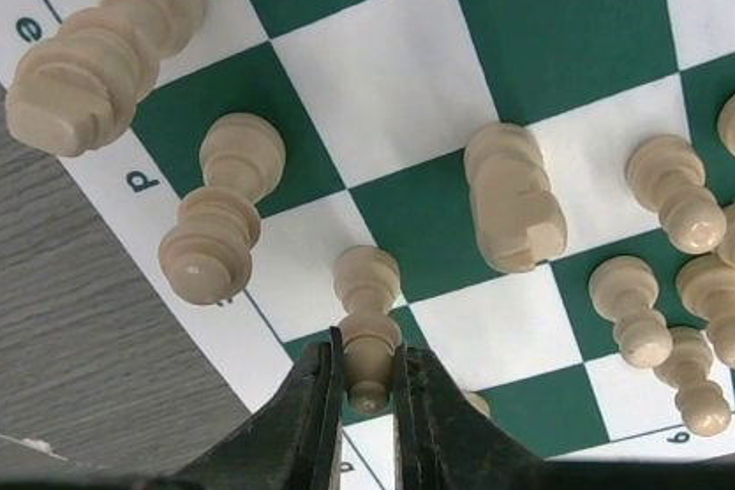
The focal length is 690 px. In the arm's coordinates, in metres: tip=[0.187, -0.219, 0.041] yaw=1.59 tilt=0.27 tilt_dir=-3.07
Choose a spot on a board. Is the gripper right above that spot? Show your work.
Board: pixel (399, 4)
Going straight down, the gripper lands at: (371, 361)
Gap right in the image ≈ 0.005 m
Gap up in the image ≈ 0.067 m
Image right, in the arm's axes = (cos(yaw), sin(yaw)) = (cos(1.59), sin(1.59)) = (-0.019, 1.000)
Image up, in the arm's axes = (-sin(yaw), cos(yaw)) = (-1.000, -0.019)
Move = gap right · image right + gap up · image up = 0.005 · (-0.019, 1.000) + 0.067 · (-1.000, -0.019) = (-0.067, 0.004) m
New position = tip + move = (0.187, -0.219) + (-0.067, 0.004) = (0.120, -0.215) m
Length of the move = √((-0.067)² + 0.004²) = 0.067 m
Lined up (within 0.02 m)? 0.067 ≥ 0.02, so no
